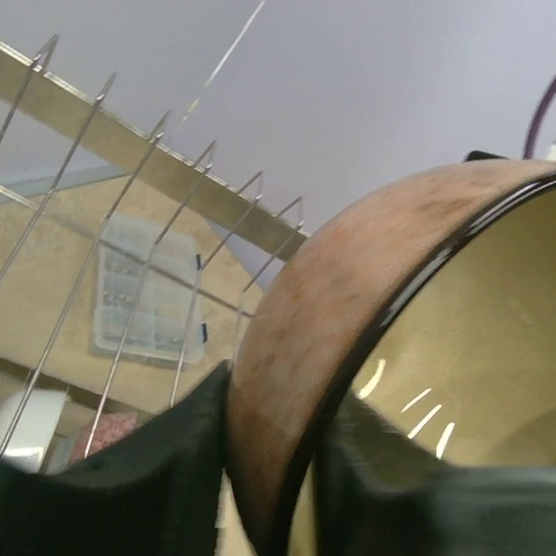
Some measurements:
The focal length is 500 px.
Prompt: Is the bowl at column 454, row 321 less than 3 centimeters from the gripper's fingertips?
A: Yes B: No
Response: B: No

